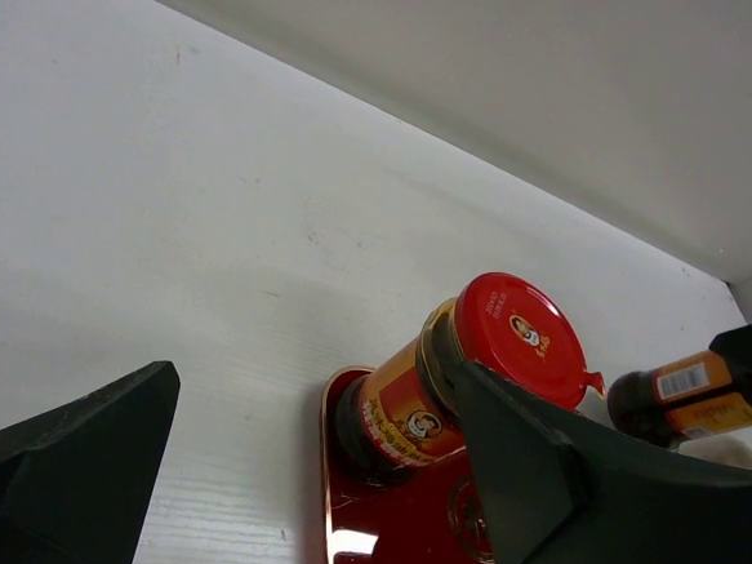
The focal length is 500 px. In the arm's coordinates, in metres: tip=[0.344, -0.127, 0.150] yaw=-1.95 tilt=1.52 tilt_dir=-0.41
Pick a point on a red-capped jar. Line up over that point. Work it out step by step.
Red-capped jar: at (395, 426)
Where the gripper would land: (189, 496)
Offset right in the picture ≈ 0.076 m
Offset up in the picture ≈ 0.025 m
Picture right, in the arm's axes = (cos(yaw), sin(yaw)) = (cos(-1.95), sin(-1.95)) = (-0.370, -0.929)
Picture up, in the arm's axes = (-sin(yaw), cos(yaw)) = (0.929, -0.370)
Move = offset right × picture right + offset up × picture up = 0.076 × (-0.370, -0.929) + 0.025 × (0.929, -0.370) = (-0.005, -0.080) m
Target = tip + move = (0.344, -0.127) + (-0.005, -0.080) = (0.339, -0.207) m
Length of the move = √((-0.005)² + (-0.080)²) = 0.080 m
Lined up before moving (within 0.02 m)? 0.080 ≥ 0.02, so no
